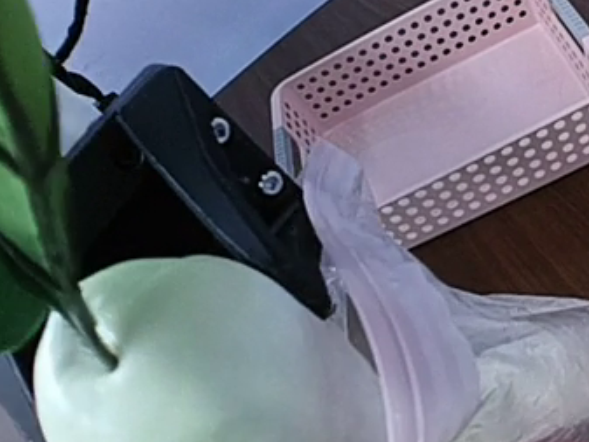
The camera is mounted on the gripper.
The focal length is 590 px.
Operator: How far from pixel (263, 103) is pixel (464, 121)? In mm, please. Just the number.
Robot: 298
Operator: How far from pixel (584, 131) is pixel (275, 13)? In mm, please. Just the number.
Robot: 557
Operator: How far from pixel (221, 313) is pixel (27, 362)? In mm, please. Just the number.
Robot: 62
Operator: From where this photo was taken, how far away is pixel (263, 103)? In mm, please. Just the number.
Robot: 759
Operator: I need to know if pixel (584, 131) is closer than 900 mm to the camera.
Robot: yep
